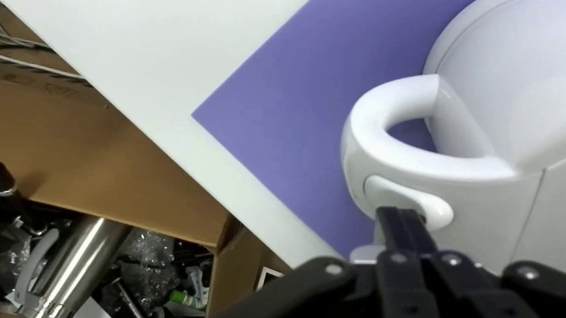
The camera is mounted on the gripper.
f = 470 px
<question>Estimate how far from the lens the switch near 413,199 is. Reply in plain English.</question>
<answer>The switch near 413,199 sits 17.5 centimetres from the camera.</answer>
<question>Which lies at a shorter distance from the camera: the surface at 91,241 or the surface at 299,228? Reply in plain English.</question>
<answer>Of the surface at 91,241 and the surface at 299,228, the one in front from the camera's view is the surface at 299,228.</answer>
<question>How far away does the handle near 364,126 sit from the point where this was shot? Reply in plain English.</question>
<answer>From the look of it, the handle near 364,126 is 21.3 centimetres from the camera.</answer>
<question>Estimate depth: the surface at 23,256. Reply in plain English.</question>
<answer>The camera is separated from the surface at 23,256 by 88.0 centimetres.</answer>
